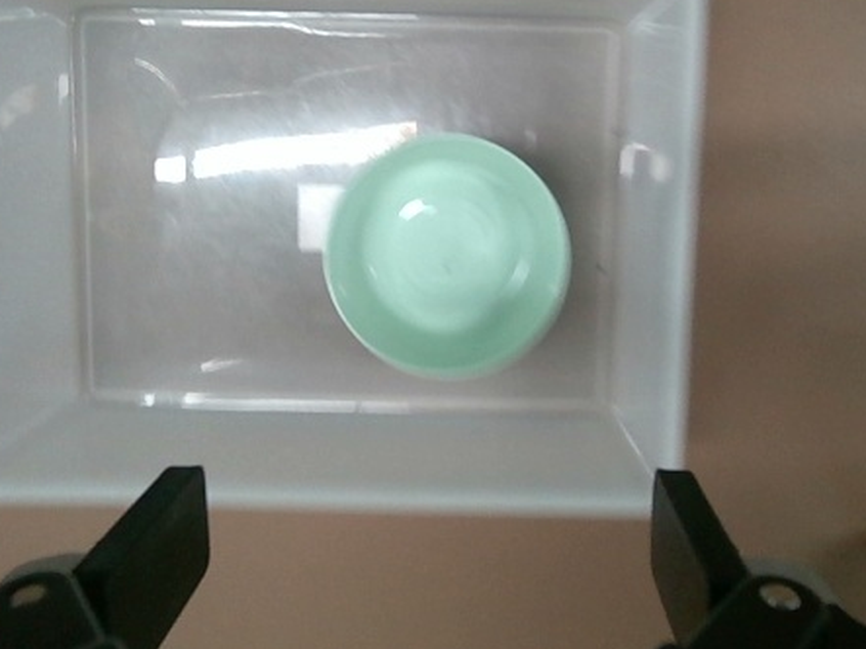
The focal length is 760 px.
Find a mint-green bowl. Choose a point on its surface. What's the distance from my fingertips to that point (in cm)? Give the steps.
Where the fingertips would meet: pixel (429, 515), depth ≈ 16.4 cm
Mint-green bowl: pixel (446, 255), depth ≈ 41.6 cm
Forward = object depth - fingertip depth = 41.6 - 16.4 = 25.2 cm
Right of the fingertips ≈ -0.6 cm
Down from the fingertips ≈ -4.8 cm
Distance = √(forward² + right² + down²) = √(25.2² + (-0.6)² + (-4.8)²) = 25.7 cm
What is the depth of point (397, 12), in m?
0.400
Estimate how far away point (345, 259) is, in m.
0.404
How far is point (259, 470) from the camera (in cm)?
35.6
